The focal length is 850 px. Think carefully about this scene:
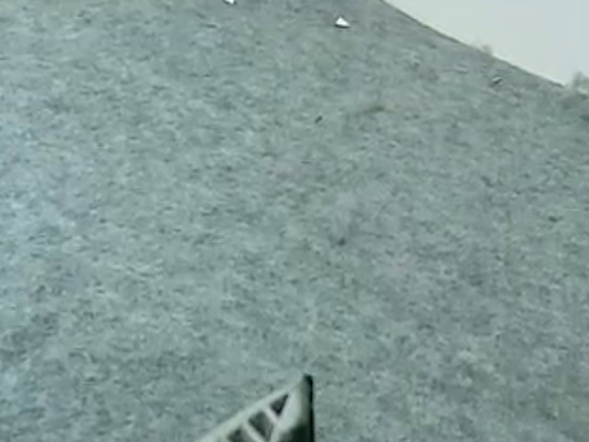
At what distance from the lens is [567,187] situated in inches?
13.70

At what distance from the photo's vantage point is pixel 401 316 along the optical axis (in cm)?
28.2

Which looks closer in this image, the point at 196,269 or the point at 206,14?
the point at 196,269

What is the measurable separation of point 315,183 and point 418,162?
1.87 inches

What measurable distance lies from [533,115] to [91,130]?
0.195 metres

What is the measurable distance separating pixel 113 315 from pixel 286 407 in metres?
0.161

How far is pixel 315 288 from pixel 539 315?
7.9 cm

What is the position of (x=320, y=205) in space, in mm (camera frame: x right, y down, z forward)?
(10, -6, 323)

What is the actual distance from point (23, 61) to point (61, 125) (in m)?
0.050

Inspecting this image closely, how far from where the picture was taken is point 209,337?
0.881ft

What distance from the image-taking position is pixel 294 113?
0.370 meters

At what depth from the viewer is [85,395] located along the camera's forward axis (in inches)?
9.77

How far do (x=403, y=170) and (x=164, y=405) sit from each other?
0.483 feet

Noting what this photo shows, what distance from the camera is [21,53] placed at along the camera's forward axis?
38.5 centimetres

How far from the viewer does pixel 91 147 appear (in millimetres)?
338

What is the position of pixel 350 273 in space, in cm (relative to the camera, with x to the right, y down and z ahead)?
(2.0, 1.8, 29.6)

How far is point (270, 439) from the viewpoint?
4.48 inches

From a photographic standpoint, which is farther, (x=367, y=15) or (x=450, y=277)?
(x=367, y=15)

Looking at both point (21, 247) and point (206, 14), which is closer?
point (21, 247)

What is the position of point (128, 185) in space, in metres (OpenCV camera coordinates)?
(-0.060, -0.013, 0.323)

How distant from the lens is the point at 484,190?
34.1 centimetres
